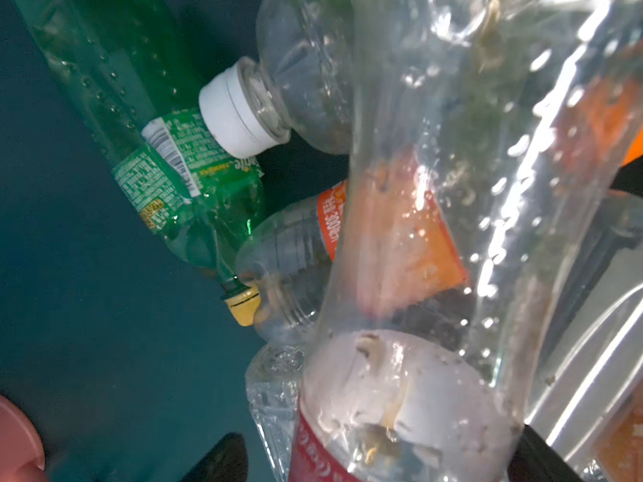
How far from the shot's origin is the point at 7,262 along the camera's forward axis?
0.831ft

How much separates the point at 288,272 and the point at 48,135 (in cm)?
18.2

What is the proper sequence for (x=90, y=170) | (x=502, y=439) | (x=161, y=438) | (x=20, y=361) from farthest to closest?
(x=20, y=361) > (x=161, y=438) > (x=90, y=170) > (x=502, y=439)

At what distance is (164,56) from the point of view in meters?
0.142

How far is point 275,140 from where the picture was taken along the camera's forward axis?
0.138m

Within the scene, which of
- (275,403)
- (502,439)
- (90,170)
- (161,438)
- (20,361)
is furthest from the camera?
(20,361)

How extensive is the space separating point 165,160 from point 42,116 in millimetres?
122

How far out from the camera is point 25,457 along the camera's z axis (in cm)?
27.7

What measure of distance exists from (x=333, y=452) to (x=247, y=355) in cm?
15.0

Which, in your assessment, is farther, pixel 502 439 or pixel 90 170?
pixel 90 170

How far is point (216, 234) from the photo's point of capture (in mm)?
156

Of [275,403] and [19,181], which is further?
[19,181]

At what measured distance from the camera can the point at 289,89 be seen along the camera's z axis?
0.116 m

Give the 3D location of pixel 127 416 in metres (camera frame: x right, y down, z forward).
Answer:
(-0.141, 0.122, 0.256)

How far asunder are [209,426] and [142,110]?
0.193 m

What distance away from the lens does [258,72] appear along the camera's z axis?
126mm

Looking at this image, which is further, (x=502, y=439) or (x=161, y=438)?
(x=161, y=438)

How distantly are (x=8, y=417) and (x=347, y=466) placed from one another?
12.95 inches

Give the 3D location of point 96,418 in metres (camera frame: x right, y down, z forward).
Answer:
(-0.168, 0.126, 0.266)

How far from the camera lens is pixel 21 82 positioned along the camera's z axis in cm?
21.5

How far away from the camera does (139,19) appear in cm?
14.0

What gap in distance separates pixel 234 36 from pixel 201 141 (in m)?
0.062

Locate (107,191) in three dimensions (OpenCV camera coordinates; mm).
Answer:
(-124, -26, 215)
